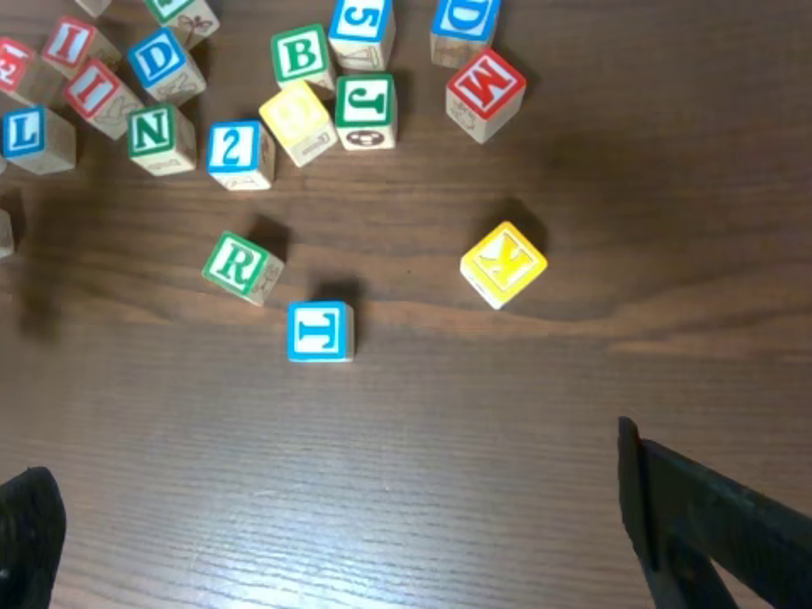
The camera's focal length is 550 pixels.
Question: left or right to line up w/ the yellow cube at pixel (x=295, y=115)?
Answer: left

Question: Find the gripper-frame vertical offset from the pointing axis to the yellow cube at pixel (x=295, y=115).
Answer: up: 1.5 inches

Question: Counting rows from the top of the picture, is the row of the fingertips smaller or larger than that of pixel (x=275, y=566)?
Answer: smaller

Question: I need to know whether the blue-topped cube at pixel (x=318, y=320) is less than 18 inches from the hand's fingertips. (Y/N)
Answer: Y

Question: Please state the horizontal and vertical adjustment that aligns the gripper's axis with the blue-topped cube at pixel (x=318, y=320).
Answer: left: 0.2 inches, down: 2.2 inches

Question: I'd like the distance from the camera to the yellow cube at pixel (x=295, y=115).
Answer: 11.8 inches

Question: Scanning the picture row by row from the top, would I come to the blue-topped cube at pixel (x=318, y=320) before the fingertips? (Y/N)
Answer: Y

